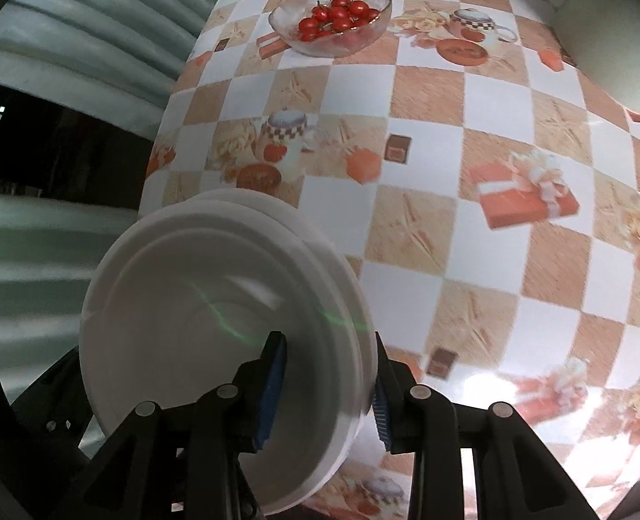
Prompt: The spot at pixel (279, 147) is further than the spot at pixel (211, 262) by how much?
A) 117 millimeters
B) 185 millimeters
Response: A) 117 millimeters

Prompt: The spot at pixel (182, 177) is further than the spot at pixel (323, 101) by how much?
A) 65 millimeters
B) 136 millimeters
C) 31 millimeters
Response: A) 65 millimeters

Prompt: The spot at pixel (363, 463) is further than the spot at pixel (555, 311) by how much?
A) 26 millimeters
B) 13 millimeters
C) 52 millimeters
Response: C) 52 millimeters

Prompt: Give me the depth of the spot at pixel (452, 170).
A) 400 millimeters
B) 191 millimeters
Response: B) 191 millimeters

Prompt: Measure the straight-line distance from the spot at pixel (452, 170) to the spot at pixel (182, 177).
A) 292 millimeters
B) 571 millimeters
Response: A) 292 millimeters

